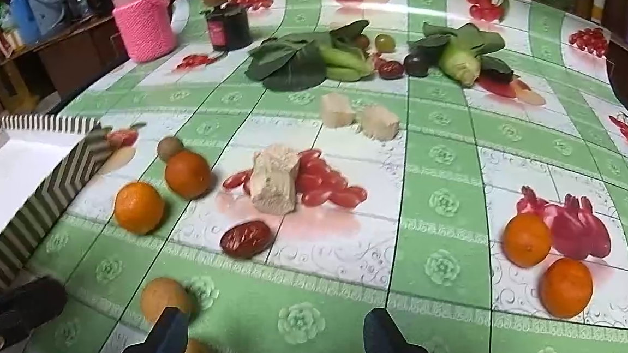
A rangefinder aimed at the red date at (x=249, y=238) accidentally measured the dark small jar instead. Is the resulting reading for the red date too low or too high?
too high

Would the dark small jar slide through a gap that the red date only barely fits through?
no

